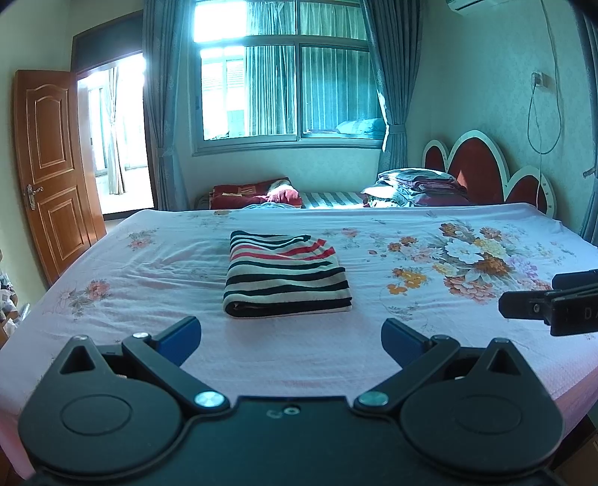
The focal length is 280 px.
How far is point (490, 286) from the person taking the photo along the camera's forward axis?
51.9 centimetres

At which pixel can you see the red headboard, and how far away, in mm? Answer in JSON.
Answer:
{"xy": [482, 170], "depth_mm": 1517}

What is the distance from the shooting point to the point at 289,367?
366mm

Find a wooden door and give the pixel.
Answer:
(52,168)

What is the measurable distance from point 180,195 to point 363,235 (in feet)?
5.915

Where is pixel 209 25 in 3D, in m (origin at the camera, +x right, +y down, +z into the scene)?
(-0.728, -1.973, 1.728)

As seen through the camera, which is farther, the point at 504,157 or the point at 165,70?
the point at 165,70

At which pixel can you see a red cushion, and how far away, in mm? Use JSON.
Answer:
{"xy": [258, 193], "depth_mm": 2015}

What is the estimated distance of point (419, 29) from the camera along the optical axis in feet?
5.568

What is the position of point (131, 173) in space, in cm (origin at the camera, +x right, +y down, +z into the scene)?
(-233.2, -115.6, 341.8)

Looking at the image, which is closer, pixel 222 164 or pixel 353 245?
pixel 353 245

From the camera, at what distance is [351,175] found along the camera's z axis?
7.643ft

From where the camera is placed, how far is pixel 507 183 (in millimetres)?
1303

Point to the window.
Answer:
[284,90]

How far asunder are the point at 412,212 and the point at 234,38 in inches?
80.93

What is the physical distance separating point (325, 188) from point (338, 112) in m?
0.703

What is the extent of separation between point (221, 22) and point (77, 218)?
2.158m

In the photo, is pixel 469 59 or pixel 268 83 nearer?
pixel 469 59

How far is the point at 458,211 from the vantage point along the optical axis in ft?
3.145

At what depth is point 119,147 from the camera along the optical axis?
3.262 meters

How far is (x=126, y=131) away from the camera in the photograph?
3.173 m
